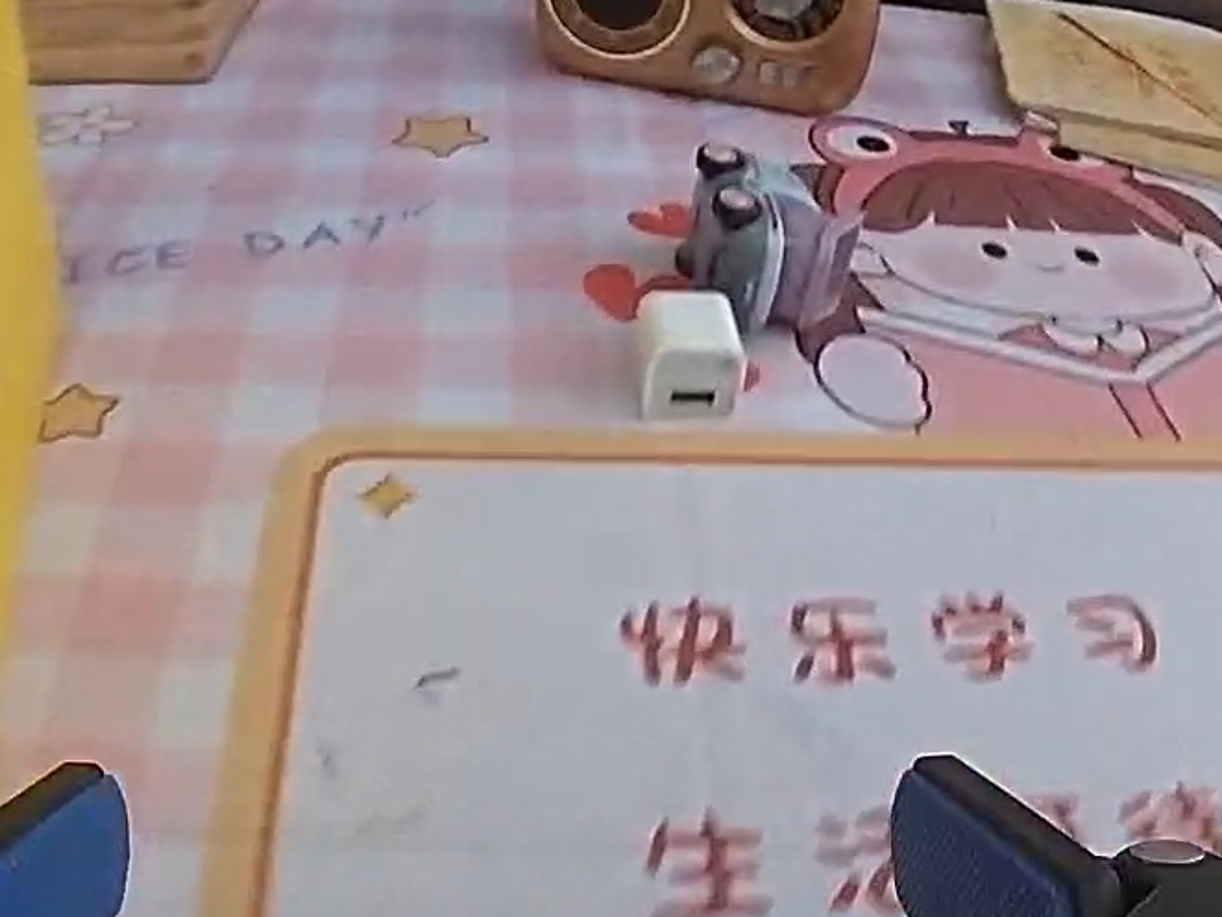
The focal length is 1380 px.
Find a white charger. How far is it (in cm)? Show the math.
Position in the image: (692, 355)
Edge pixels: (684, 289), (696, 416)
Apparent span = √((696 − 684)² + (416 − 289)²) = 128 px
True span ≈ 3.7 cm
Distance from the camera = focal length × true span ÷ apparent span = 1380 × 3.7 ÷ 128 = 39.9 cm
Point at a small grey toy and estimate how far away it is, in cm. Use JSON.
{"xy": [744, 235], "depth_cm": 40.2}
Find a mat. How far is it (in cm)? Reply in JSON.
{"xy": [882, 688], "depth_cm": 31.4}
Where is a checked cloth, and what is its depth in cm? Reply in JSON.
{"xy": [217, 207], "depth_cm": 47.4}
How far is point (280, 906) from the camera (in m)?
0.263
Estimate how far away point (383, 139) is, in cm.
51.9
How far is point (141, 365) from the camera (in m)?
0.402
